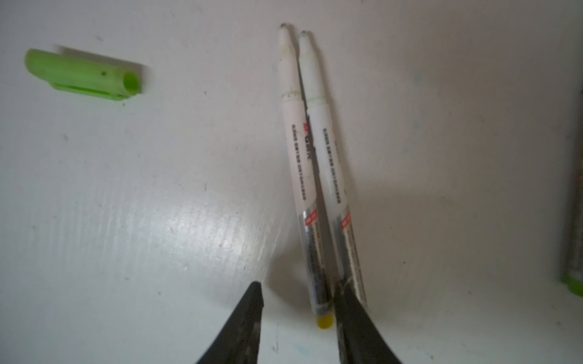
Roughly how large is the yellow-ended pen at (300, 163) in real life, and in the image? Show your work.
Physical span ≈ 13.2 cm
Endpoints: (281, 25), (323, 328)
Span in pixels = √((323 - 281)² + (328 - 25)²) = 306 px
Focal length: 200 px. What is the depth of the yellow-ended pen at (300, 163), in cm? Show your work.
Distance from the camera = focal length · physical span / span in pixels = 200 · 13.2 / 306 = 8.6 cm
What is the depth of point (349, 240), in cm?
9.6
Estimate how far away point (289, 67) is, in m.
0.090
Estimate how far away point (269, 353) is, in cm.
11.0
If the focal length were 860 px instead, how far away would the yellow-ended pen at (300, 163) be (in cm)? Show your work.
Distance from the camera = focal length · physical span / span in pixels = 860 · 13.2 / 306 = 37.1 cm
